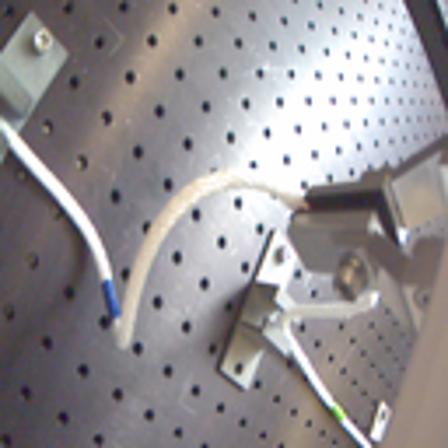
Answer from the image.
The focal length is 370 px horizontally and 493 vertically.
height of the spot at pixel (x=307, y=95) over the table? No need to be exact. It's 0 cm up.
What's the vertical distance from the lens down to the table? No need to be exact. The camera is at 21 cm.
